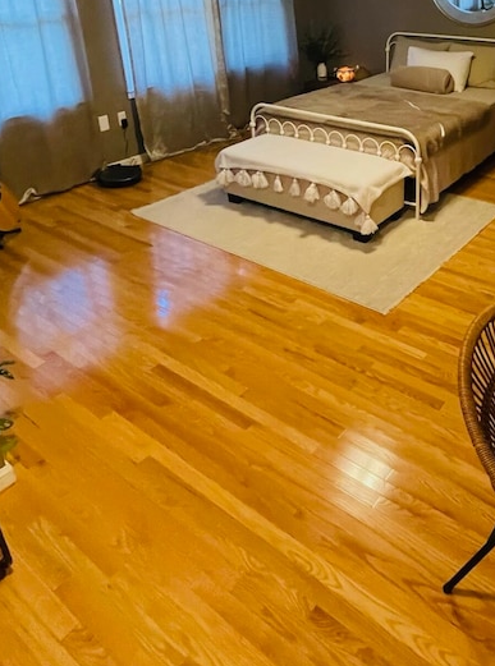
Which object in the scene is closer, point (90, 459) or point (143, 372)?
point (90, 459)

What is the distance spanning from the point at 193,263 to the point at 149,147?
210cm

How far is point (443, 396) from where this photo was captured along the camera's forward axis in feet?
8.11

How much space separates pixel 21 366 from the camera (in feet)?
9.28

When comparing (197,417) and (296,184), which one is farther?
(296,184)

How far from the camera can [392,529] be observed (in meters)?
1.93

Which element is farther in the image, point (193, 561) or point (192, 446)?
point (192, 446)

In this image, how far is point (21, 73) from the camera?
4.28 metres

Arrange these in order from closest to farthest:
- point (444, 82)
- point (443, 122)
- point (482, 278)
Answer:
point (482, 278)
point (443, 122)
point (444, 82)

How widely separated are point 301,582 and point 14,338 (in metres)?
1.94

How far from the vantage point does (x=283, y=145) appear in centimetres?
410

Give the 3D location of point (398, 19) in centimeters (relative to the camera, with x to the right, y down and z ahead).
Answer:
(140, -290, 559)

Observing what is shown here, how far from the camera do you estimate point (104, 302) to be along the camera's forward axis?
10.8 feet

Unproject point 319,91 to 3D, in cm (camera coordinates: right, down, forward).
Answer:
(58, -195, 487)

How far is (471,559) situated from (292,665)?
559mm

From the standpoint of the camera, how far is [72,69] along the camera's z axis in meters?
4.57

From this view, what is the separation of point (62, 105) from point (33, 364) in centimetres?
259

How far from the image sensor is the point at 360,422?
2365 millimetres

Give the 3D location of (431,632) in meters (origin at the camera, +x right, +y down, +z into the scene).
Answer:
(0.49, 0.80, 1.64)

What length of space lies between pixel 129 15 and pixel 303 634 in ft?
15.4

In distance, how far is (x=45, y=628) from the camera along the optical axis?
171cm

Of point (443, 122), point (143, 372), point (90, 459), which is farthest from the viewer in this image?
point (443, 122)

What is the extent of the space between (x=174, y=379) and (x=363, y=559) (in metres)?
1.17
